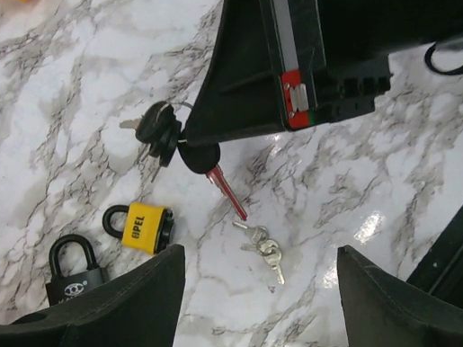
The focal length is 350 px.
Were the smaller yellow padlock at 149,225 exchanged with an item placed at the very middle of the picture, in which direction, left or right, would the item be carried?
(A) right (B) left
B
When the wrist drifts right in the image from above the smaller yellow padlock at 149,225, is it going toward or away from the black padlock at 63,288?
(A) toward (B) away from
B
